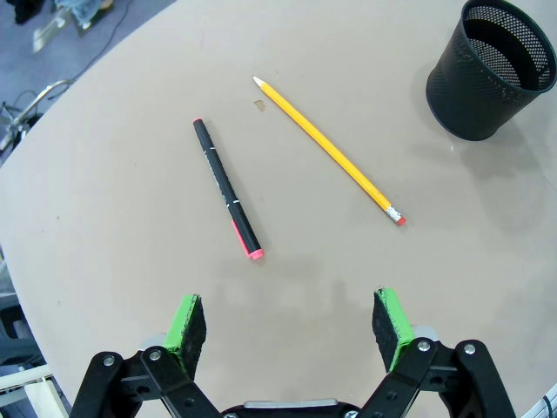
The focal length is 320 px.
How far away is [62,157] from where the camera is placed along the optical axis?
0.977ft

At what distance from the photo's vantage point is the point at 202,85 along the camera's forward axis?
0.280 metres

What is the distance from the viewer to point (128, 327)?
26.3 cm

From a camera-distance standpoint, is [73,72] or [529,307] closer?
[529,307]

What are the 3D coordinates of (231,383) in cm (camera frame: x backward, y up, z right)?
(-24.4, -14.8, -4.1)

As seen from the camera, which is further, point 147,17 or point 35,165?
point 147,17

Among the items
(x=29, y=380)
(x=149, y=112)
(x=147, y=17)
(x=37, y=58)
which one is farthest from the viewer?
(x=37, y=58)

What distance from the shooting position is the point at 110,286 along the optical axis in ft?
0.886

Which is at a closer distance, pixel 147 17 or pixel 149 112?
pixel 149 112

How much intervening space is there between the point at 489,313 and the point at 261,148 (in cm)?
24.6

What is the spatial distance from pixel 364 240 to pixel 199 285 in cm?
14.1

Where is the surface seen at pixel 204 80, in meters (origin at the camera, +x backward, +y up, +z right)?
(-0.280, 0.128, -0.070)

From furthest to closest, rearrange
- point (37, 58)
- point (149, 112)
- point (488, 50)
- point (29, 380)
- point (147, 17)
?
point (37, 58) → point (147, 17) → point (29, 380) → point (149, 112) → point (488, 50)

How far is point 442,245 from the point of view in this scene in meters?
0.233

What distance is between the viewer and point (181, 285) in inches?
10.24

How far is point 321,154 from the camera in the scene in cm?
25.6

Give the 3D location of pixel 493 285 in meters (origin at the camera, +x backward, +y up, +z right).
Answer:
(-0.221, -0.062, 0.184)

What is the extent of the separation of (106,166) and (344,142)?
0.761 feet

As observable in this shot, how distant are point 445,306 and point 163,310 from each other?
24.2cm

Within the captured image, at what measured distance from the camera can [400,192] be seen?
0.796ft

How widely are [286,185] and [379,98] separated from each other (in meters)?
0.113

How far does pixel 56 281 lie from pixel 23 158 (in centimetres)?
17.4

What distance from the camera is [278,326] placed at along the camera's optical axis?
0.244 meters
